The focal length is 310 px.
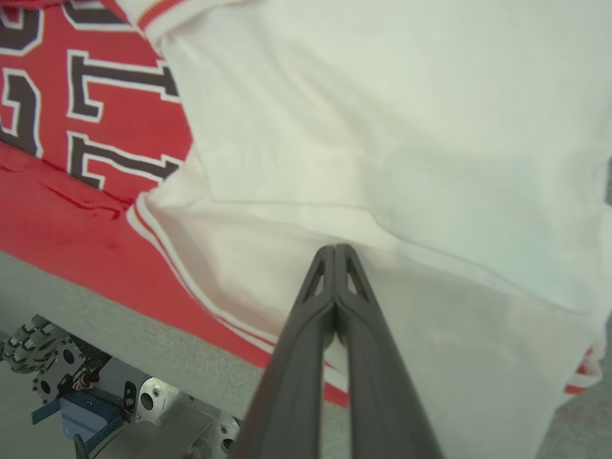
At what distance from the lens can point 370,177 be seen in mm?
97

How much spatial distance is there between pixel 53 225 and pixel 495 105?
0.595ft

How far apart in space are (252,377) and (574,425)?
13.3 cm

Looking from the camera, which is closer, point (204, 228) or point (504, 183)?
point (504, 183)

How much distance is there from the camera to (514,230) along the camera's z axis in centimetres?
9.1

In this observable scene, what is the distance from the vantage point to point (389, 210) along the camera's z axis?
9.8 cm

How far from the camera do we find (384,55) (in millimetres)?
90

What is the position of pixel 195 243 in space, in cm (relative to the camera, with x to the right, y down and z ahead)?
(-3.8, 0.5, 11.1)

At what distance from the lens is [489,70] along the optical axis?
8.4 cm

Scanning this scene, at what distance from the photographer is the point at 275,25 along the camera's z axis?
93 millimetres

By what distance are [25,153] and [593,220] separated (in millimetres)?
227

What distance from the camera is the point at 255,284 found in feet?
0.356

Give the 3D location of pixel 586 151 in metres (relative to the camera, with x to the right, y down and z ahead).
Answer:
(0.079, -0.022, 0.082)

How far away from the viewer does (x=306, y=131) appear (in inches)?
3.81

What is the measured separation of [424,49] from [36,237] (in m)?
0.182

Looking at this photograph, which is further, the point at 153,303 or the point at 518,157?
the point at 153,303

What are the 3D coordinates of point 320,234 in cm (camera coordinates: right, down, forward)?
(0.5, 0.2, 10.2)

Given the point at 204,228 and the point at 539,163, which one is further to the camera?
the point at 204,228

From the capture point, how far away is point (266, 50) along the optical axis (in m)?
0.095

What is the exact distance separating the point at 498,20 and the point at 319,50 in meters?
0.051
